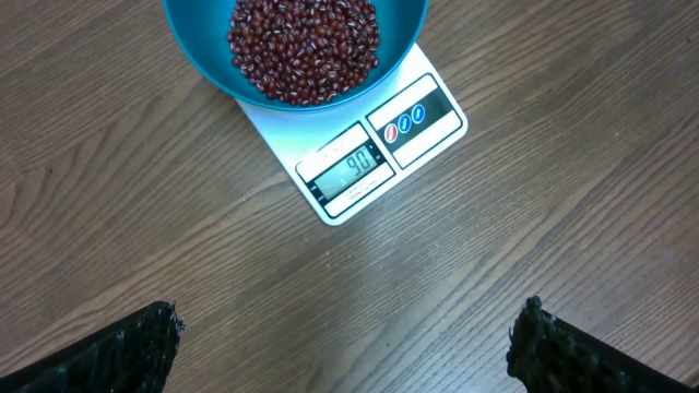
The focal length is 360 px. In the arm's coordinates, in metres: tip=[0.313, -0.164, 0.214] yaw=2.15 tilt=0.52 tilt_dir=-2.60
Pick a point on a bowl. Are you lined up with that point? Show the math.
Bowl: at (198, 49)
Spot straight below the gripper: (344, 251)
Gap right in the picture ≈ -0.099 m
Gap up in the picture ≈ 0.140 m
Picture right, in the arm's axes = (cos(yaw), sin(yaw)) = (cos(2.15), sin(2.15)) = (-0.547, 0.837)
Picture up, in the arm's axes = (-sin(yaw), cos(yaw)) = (-0.837, -0.547)
Move = gap right × picture right + gap up × picture up = -0.099 × (-0.547, 0.837) + 0.140 × (-0.837, -0.547) = (-0.063, -0.159) m
Target = tip + move = (0.313, -0.164) + (-0.063, -0.159) = (0.250, -0.323) m
Length of the move = √((-0.063)² + (-0.159)²) = 0.171 m
Lined up (within 0.02 m)? 0.171 ≥ 0.02, so no
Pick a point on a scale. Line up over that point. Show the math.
Scale: at (377, 154)
Spot straight below the gripper: (344, 251)
Gap right in the picture ≈ 0.027 m
Gap up in the picture ≈ 0.084 m
Picture right, in the arm's axes = (cos(yaw), sin(yaw)) = (cos(2.15), sin(2.15)) = (-0.547, 0.837)
Picture up, in the arm's axes = (-sin(yaw), cos(yaw)) = (-0.837, -0.547)
Move = gap right × picture right + gap up × picture up = 0.027 × (-0.547, 0.837) + 0.084 × (-0.837, -0.547) = (-0.085, -0.023) m
Target = tip + move = (0.313, -0.164) + (-0.085, -0.023) = (0.228, -0.187) m
Length of the move = √((-0.085)² + (-0.023)²) = 0.088 m
Already lined up (within 0.02 m)? 0.088 ≥ 0.02, so no
